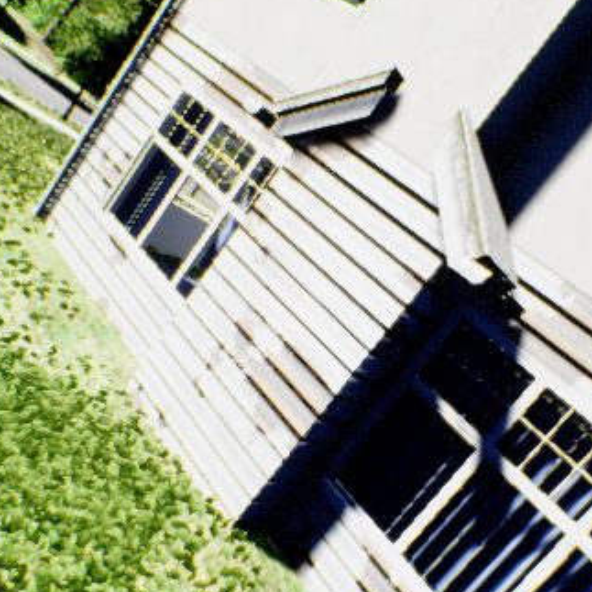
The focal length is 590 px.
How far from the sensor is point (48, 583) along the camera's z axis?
335cm

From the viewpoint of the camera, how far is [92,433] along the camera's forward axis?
16.0 feet

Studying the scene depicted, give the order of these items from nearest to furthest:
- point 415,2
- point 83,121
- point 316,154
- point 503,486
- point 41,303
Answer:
point 503,486 → point 316,154 → point 415,2 → point 41,303 → point 83,121

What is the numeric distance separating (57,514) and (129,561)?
54 cm

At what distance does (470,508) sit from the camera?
15.4 feet

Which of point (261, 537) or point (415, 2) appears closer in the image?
point (261, 537)

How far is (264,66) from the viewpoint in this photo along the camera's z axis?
726 centimetres

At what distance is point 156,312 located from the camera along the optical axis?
7.18 m

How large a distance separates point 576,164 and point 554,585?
3392 millimetres

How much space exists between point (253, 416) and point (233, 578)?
4.45 feet

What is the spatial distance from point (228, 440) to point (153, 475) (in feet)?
2.29

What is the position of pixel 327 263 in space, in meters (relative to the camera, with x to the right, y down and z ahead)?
(0.29, -0.26, 5.14)

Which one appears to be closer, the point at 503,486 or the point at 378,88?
the point at 503,486

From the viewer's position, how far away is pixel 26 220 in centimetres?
858

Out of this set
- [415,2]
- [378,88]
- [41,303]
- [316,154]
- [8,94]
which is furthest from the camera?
[8,94]

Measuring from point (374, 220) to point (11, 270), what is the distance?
4.36 m

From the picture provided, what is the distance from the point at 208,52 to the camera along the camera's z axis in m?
7.96

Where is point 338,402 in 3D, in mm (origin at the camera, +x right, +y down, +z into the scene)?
(363, 899, 4789)

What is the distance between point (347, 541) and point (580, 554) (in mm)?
1928

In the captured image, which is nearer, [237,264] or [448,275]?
[448,275]

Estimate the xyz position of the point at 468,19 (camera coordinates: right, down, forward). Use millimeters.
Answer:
(1445, -2240, 4996)

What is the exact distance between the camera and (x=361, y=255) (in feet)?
16.2

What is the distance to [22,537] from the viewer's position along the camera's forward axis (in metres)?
3.60
